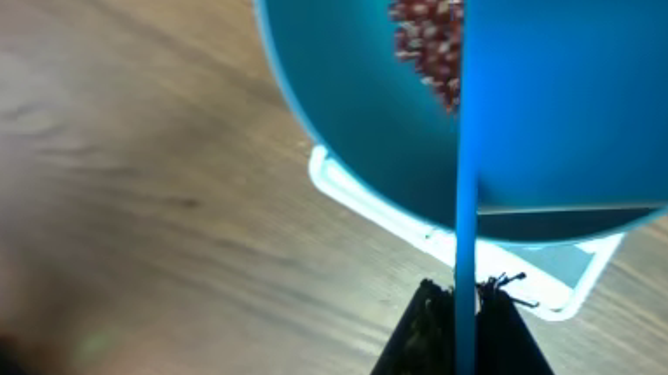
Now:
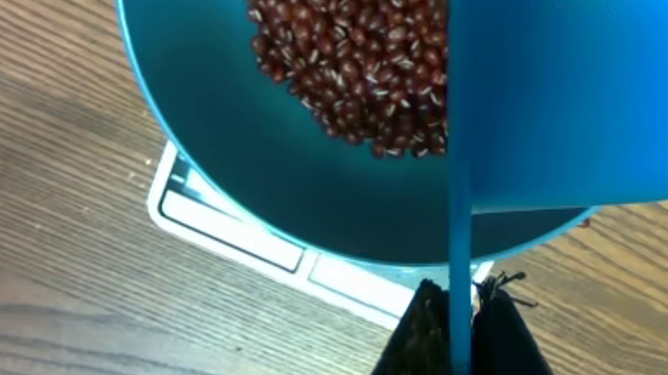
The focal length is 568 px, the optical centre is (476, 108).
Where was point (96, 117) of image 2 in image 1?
[278, 94]
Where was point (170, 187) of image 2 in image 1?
[329, 155]
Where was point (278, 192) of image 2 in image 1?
[388, 165]
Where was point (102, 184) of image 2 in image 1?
[282, 149]
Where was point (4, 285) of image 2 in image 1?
[219, 225]
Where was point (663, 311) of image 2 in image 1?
out of view
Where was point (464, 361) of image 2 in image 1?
on the gripper
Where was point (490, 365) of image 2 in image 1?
on the gripper
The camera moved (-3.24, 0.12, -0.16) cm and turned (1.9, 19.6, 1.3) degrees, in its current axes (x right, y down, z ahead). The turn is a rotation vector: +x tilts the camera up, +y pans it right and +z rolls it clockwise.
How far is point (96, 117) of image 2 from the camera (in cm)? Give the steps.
Same point in image 1: (278, 94)
Lens distortion: small
Without the rotation = (278, 94) rotated by (-1.9, -19.6, -1.3) degrees = (19, 120)
Shift in x = 19 - 96 = -77 px
Pixels from centre = 19 - 476 = -457 px
Depth = (focal length * move right - pixels from centre * move ahead) / shift = (568 * (-3.24) - (-457) * (-0.16)) / (-77) = (-1840.32 - 73.12) / (-77) = -1913.44 / (-77) = 24.8 cm
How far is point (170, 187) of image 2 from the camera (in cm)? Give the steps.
Same point in image 1: (329, 155)
Lens distortion: small
Without the rotation = (329, 155) rotated by (-1.9, -19.6, -1.3) degrees = (92, 190)
Shift in x = 92 - 170 = -78 px
Pixels from centre = 92 - 476 = -384 px
Depth = (focal length * move right - pixels from centre * move ahead) / shift = (568 * (-3.24) - (-384) * (-0.16)) / (-78) = (-1840.32 - 61.44) / (-78) = -1901.76 / (-78) = 24.4 cm
